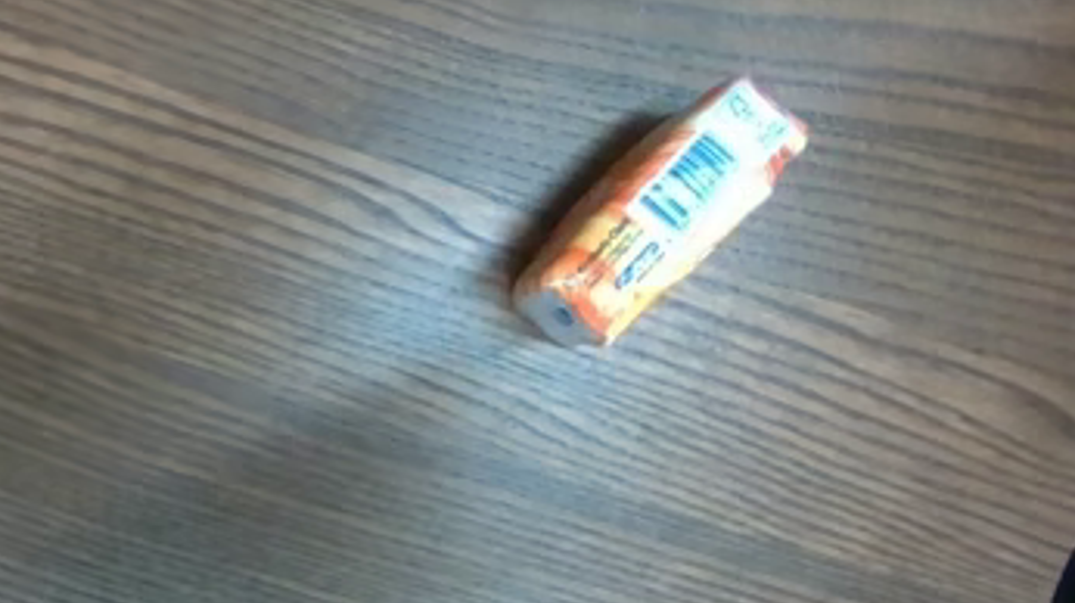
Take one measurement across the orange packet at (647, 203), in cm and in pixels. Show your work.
Actual size ≈ 3.1 cm
Edge pixels: (614, 169), (700, 259)
Apparent size = √((700 - 614)² + (259 - 169)²) = 124 px
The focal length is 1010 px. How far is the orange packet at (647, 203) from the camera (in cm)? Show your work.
Depth = focal length × actual size / apparent size = 1010 × 3.1 / 124 = 25.2 cm
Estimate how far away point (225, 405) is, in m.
0.279
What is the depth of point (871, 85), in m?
0.309
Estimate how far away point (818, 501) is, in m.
0.298
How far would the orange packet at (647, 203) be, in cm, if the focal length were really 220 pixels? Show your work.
Depth = focal length × actual size / apparent size = 220 × 3.1 / 124 = 5.5 cm
